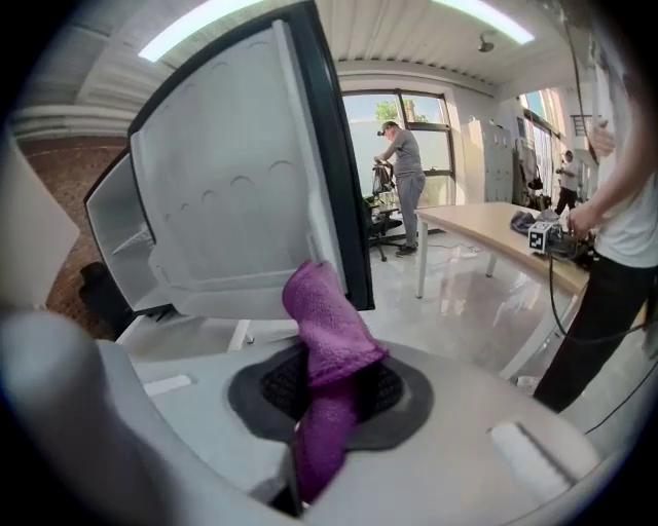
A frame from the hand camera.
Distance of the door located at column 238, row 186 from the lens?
155 millimeters
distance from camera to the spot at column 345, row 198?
150 millimeters
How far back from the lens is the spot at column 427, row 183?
2392 millimeters
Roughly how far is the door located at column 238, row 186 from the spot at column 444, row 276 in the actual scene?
1799 millimeters
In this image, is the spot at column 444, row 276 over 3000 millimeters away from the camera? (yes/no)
No
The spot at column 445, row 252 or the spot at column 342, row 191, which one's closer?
The spot at column 342, row 191
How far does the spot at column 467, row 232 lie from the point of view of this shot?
557 millimeters
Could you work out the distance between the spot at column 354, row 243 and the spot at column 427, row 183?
3090 millimeters
